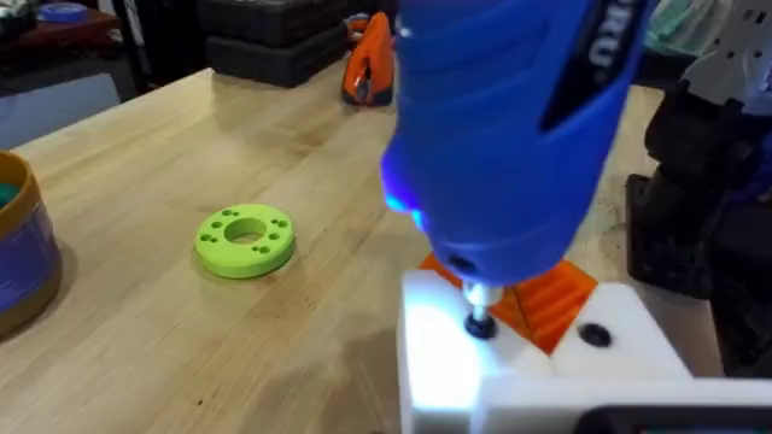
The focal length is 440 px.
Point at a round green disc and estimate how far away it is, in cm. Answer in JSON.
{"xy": [245, 239], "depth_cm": 42.2}
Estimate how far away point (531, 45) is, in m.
0.088
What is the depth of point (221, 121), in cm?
62.4
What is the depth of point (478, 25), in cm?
8.8
